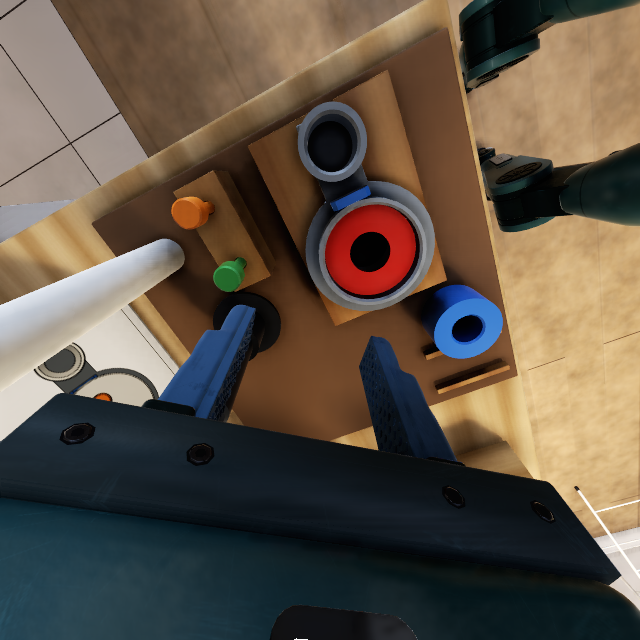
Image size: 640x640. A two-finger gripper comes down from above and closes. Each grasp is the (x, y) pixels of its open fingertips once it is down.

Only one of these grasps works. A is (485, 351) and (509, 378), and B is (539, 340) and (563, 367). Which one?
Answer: A

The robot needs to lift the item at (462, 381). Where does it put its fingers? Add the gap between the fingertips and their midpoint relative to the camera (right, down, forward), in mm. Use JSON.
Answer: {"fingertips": [[467, 364], [473, 386]], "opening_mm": 28, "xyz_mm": [148, 55, 296]}

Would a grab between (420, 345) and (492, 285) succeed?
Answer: Yes

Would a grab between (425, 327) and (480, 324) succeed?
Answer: No

